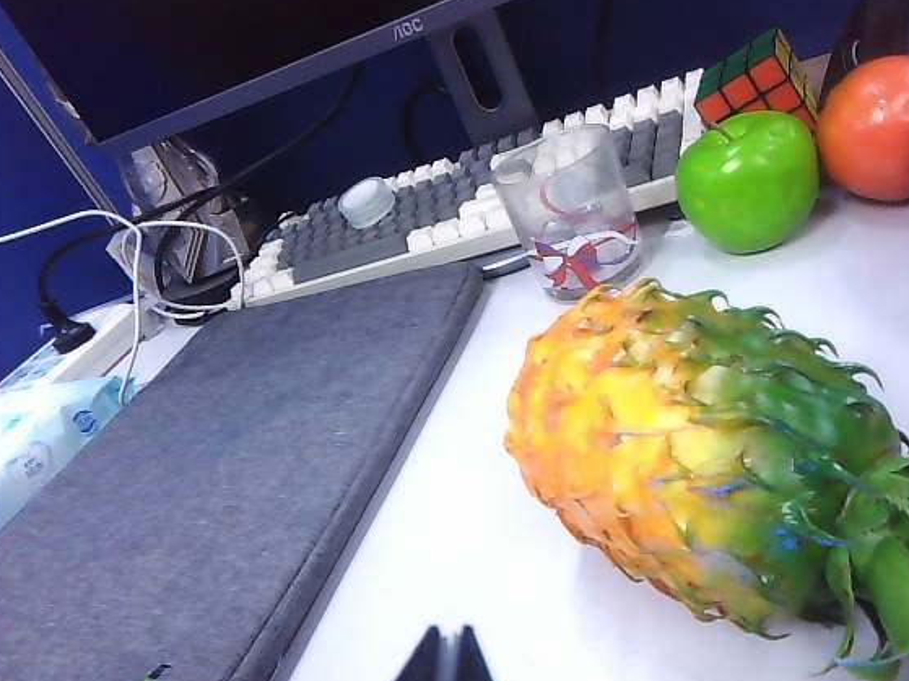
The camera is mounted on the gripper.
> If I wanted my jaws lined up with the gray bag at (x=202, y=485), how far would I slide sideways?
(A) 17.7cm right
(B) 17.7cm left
B
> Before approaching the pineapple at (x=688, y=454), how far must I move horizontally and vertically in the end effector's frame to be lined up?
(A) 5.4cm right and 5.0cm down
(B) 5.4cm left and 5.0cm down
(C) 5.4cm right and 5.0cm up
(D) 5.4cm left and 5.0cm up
A
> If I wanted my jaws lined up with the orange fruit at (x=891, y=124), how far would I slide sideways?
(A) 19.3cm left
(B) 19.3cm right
B
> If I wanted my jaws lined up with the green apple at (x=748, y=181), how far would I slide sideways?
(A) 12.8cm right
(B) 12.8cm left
A
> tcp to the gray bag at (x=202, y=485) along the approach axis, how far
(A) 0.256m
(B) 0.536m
A
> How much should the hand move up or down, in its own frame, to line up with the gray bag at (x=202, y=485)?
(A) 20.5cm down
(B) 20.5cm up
A
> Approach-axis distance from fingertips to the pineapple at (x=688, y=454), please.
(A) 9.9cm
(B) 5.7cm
A
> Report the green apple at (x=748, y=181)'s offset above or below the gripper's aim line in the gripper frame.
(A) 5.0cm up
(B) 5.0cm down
B
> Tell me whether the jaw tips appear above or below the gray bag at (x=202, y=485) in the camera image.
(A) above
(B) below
B
